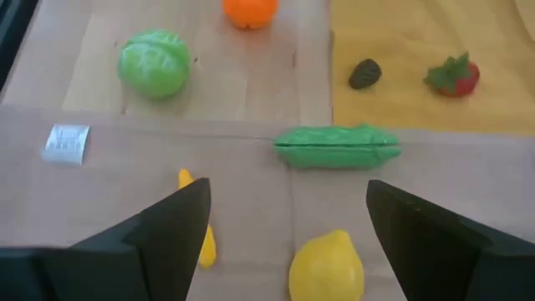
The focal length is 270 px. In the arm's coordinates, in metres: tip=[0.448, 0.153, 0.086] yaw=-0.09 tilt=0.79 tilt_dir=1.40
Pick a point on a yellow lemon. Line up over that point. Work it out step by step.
Yellow lemon: at (326, 267)
Where the gripper would land: (270, 228)
Gap right in the image ≈ 0.029 m
Gap up in the image ≈ -0.025 m
Image right, in the arm's axes = (cos(yaw), sin(yaw)) = (cos(-0.09), sin(-0.09)) = (0.996, -0.090)
Image up, in the arm's axes = (-sin(yaw), cos(yaw)) = (0.090, 0.996)
Move = gap right × image right + gap up × image up = 0.029 × (0.996, -0.090) + (-0.025) × (0.090, 0.996) = (0.027, -0.028) m
Goal = tip + move = (0.448, 0.153) + (0.027, -0.028) = (0.475, 0.125) m
Length of the move = √(0.027² + (-0.028)²) = 0.039 m
Already lined up (within 0.02 m)? 0.039 ≥ 0.02, so no
